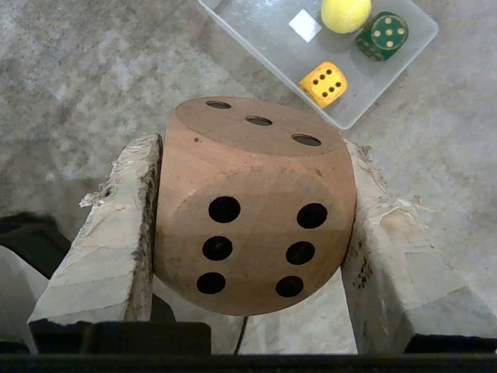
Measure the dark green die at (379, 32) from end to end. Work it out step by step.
Real span ≈ 5.4 cm
Opposite edges: (368, 21), (397, 50)
Apparent span = sqrt((397 - 368)^2 + (50 - 21)^2) = 41 px
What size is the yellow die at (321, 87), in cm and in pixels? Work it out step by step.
Real span ≈ 5.5 cm
Opposite edges: (310, 96), (341, 71)
Apparent span = sqrt((341 - 310)^2 + (96 - 71)^2) = 40 px
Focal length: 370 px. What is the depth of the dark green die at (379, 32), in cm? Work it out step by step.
Depth = focal length * real span / apparent span = 370 * 5.4 / 41 = 48.7 cm
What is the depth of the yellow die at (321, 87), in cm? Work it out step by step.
Depth = focal length * real span / apparent span = 370 * 5.5 / 40 = 50.9 cm
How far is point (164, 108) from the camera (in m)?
0.572
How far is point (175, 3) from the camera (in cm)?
55.4
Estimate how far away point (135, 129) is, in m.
0.577
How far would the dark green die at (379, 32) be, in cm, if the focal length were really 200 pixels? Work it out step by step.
Depth = focal length * real span / apparent span = 200 * 5.4 / 41 = 26.3 cm
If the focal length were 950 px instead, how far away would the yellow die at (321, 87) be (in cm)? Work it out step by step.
Depth = focal length * real span / apparent span = 950 * 5.5 / 40 = 130.6 cm
